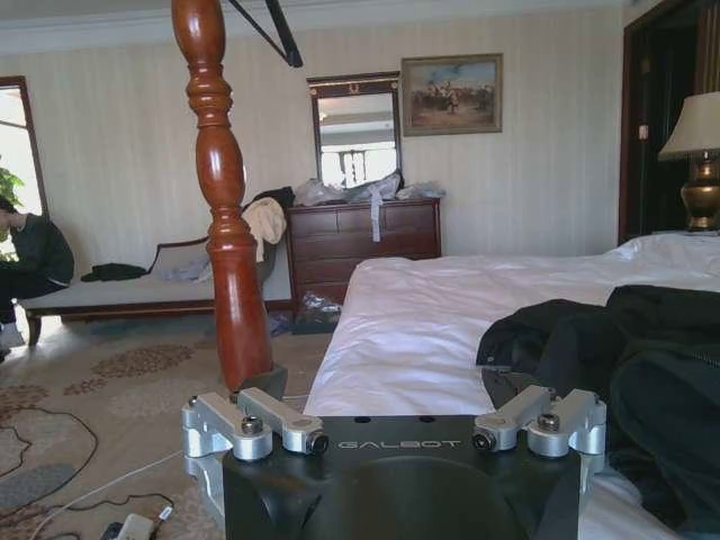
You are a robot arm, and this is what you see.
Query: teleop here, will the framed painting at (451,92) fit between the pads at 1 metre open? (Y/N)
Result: Y
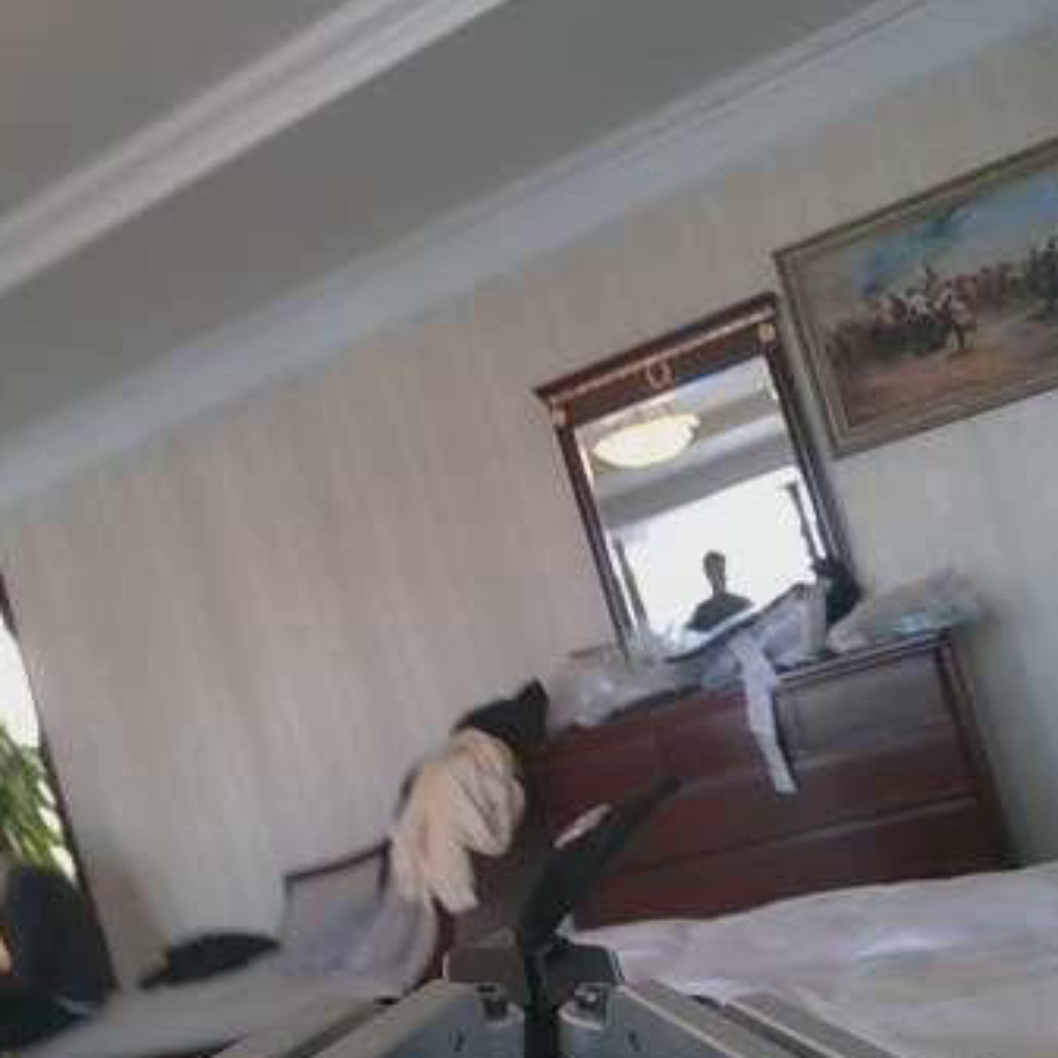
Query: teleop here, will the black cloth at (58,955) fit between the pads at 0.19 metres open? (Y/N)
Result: N
